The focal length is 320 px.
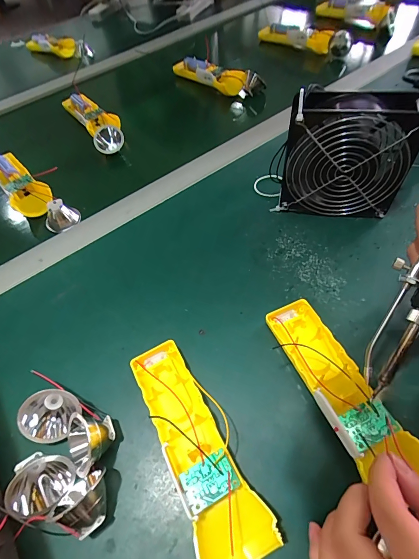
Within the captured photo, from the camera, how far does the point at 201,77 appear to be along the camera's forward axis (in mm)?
570

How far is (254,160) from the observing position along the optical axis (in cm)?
43.9

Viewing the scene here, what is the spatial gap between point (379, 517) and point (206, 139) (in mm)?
1012

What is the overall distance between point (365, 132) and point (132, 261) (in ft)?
0.88

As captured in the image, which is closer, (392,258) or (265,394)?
(265,394)

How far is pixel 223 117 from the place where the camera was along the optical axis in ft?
2.13

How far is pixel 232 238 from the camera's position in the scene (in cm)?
36.1

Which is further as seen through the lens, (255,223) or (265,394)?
(255,223)

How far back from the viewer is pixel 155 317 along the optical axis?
324 mm

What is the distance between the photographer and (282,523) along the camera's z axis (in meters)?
0.22

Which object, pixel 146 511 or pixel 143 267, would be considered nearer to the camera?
pixel 146 511

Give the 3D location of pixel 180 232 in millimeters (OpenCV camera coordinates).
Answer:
(-34, -55, 377)

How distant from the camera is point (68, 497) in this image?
8.97 inches

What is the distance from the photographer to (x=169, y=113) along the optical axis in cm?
100.9

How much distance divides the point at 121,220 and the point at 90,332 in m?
0.15

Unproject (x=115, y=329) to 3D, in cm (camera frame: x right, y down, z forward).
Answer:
(-9.6, 5.1, 32.4)

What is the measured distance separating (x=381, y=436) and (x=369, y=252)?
7.52 inches

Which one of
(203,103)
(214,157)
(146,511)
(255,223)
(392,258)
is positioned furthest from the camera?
(203,103)

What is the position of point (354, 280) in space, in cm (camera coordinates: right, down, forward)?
(14.7, 0.1, 32.3)

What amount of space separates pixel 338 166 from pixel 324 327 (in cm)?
16.4

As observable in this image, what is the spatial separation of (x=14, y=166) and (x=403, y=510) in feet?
1.83

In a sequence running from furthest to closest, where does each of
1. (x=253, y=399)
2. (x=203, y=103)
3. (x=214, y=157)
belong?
(x=203, y=103) → (x=214, y=157) → (x=253, y=399)

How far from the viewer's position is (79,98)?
54.9 cm
